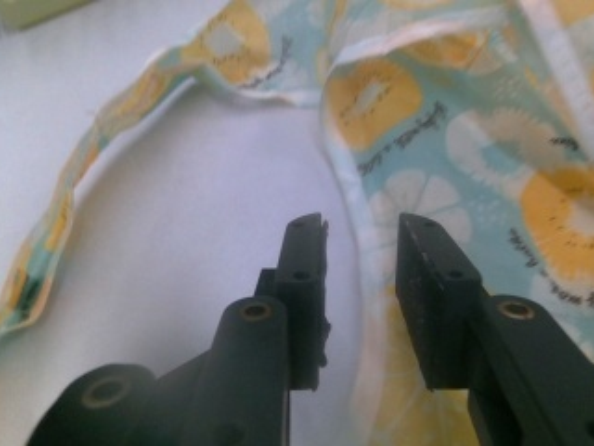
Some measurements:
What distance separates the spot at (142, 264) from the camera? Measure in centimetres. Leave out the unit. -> 15.6
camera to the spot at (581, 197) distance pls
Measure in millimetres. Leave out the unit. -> 113
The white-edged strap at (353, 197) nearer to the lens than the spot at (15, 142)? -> yes
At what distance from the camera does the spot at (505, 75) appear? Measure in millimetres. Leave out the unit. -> 134
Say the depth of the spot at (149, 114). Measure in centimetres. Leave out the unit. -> 19.4
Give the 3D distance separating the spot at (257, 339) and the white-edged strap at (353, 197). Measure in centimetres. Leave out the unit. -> 8.0
